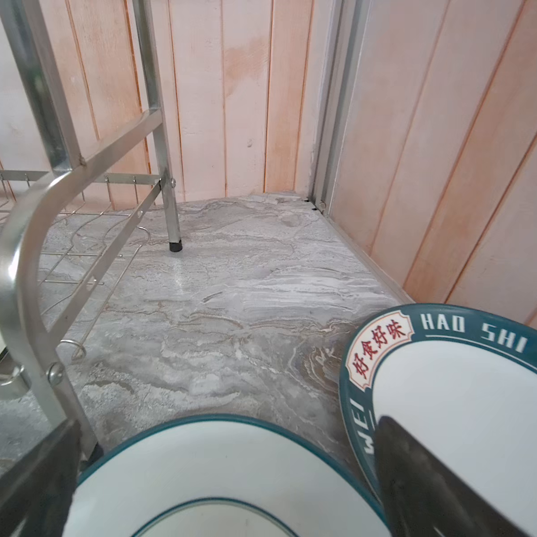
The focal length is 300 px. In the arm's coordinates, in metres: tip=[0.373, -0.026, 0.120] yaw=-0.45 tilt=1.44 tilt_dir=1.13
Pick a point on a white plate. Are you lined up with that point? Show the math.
White plate: at (221, 478)
Going straight down, the gripper lands: below the image
Offset right in the image ~ -0.004 m
Offset up in the image ~ 0.027 m
Image right, in the arm's axes = (cos(yaw), sin(yaw)) = (cos(-0.45), sin(-0.45)) = (0.900, -0.435)
Image up, in the arm's axes = (-sin(yaw), cos(yaw)) = (0.435, 0.900)
Move = offset right * image right + offset up * image up = -0.004 * (0.900, -0.435) + 0.027 * (0.435, 0.900) = (0.008, 0.026) m
Target = tip + move = (0.373, -0.026) + (0.008, 0.026) = (0.381, 0.000) m
Distance to move = sqrt(0.008**2 + 0.026**2) = 0.027 m
Lined up (within 0.02 m)? 0.027 >= 0.02, so no
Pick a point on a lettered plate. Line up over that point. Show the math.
Lettered plate: at (514, 419)
Going straight down, the gripper lands: below the image
Offset right in the image ~ 0.190 m
Offset up in the image ~ 0.058 m
Image right, in the arm's axes = (cos(yaw), sin(yaw)) = (cos(-0.45), sin(-0.45)) = (0.900, -0.435)
Image up, in the arm's axes = (-sin(yaw), cos(yaw)) = (0.435, 0.900)
Move = offset right * image right + offset up * image up = 0.190 * (0.900, -0.435) + 0.058 * (0.435, 0.900) = (0.196, -0.030) m
Target = tip + move = (0.373, -0.026) + (0.196, -0.030) = (0.569, -0.056) m
Distance to move = sqrt(0.196**2 + (-0.030)**2) = 0.198 m
Already lined up (within 0.02 m)? 0.198 >= 0.02, so no
